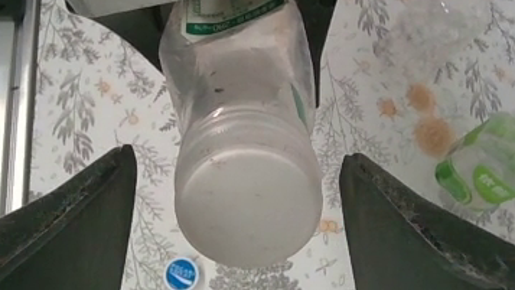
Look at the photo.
**Seen from in front of a backlit sign showing this photo, does the green-tinted bottle at pixel 496,159 appear to the right or left of the white cap at pixel 244,207?
Options: left | right**
right

**Which edge of the image, left or right, is the green-tinted bottle at pixel 496,159 closer to than the gripper is?
Options: left | right**
right

